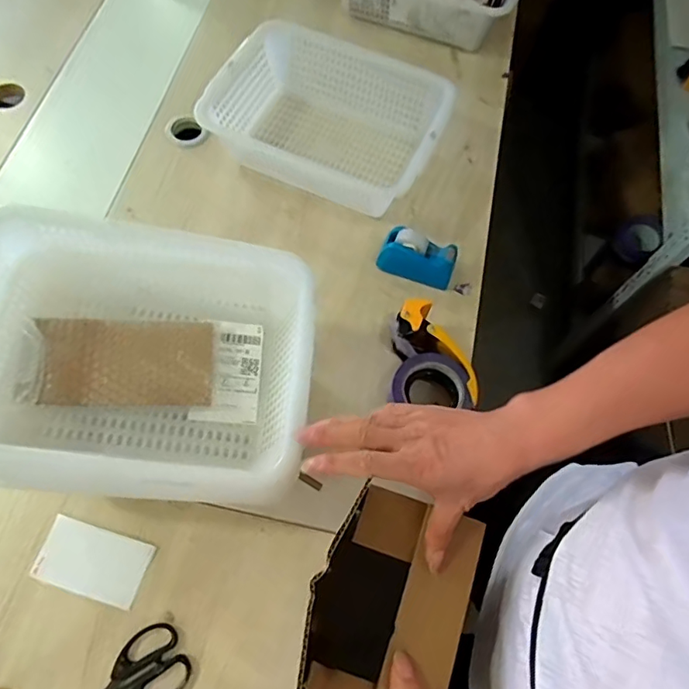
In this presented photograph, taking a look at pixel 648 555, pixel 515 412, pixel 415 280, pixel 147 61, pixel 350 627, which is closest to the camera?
pixel 648 555

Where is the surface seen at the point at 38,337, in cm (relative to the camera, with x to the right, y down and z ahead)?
(-33.3, -0.7, 56.1)

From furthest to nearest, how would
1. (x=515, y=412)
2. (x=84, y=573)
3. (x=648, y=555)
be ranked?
(x=84, y=573), (x=515, y=412), (x=648, y=555)

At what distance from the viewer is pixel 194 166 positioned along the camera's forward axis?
0.887 metres

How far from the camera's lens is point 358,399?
72.2cm

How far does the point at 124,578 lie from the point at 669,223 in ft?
4.336

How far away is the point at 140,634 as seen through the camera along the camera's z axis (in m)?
0.580

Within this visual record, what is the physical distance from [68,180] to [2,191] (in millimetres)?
113

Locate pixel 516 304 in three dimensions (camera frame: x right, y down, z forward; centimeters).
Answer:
(57.5, -13.1, 173.3)

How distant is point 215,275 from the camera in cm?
61.3

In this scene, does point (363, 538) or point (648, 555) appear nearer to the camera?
point (648, 555)

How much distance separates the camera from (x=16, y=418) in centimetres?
53.5

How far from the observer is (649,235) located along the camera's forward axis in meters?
1.377

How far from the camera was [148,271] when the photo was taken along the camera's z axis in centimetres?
59.9

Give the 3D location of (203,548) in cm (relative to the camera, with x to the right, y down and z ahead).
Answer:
(-17.5, 25.4, 62.6)

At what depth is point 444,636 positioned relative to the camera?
419 mm

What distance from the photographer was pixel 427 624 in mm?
424

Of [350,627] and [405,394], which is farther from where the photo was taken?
[405,394]

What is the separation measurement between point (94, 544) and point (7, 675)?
158 millimetres

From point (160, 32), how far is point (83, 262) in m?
0.752

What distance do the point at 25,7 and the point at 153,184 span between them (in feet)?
1.995

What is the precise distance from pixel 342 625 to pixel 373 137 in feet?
2.534

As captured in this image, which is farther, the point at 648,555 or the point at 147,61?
the point at 147,61
